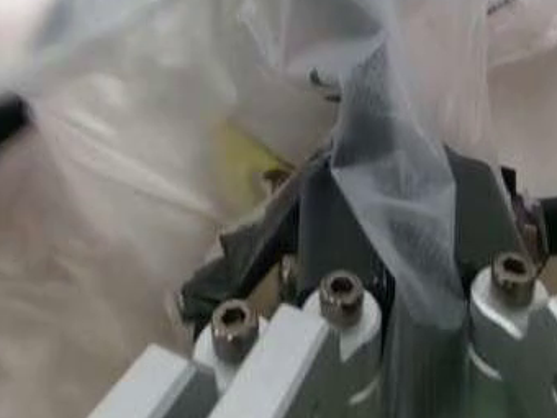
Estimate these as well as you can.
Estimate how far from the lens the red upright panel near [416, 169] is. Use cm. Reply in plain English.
This image doesn't seem to have a red upright panel in it.
Do you have the garbage bag in sight?
yes
Looking at this photo, what's the depth of the surface at [343, 336] in cm? Reply in plain English.
That's 9.0 centimetres.
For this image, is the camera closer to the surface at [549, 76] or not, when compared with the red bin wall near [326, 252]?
I can't see the red bin wall here.
Which one is deeper in the image, the surface at [547, 195] or the surface at [518, 397]? Reply in plain English.
Farther: the surface at [547, 195]
